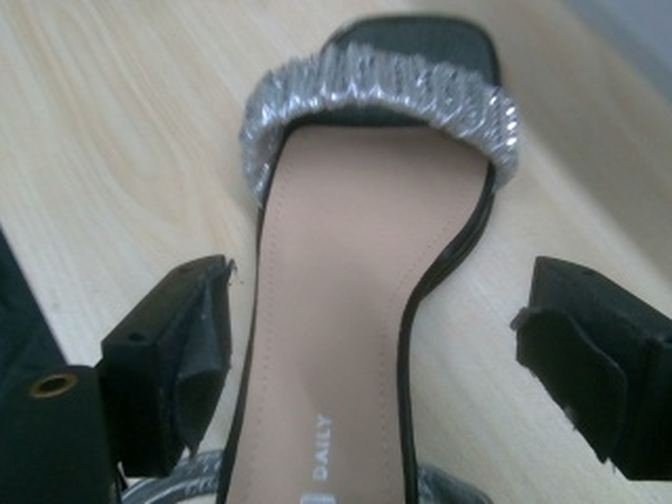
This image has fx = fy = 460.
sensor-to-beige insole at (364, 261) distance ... 173 mm
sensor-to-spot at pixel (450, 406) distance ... 168 mm
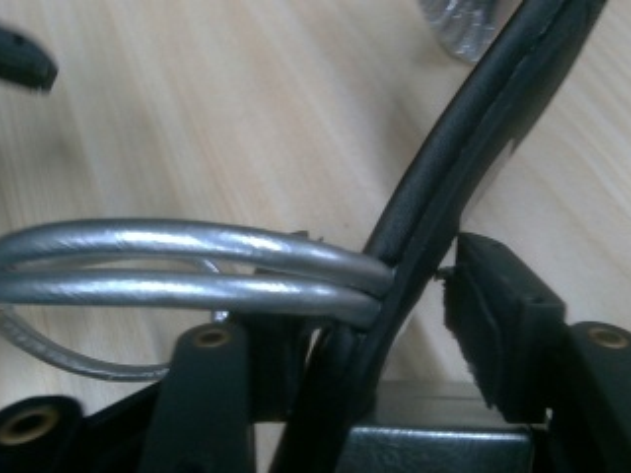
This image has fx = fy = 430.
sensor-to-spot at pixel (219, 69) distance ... 186 mm
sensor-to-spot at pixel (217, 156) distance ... 173 mm
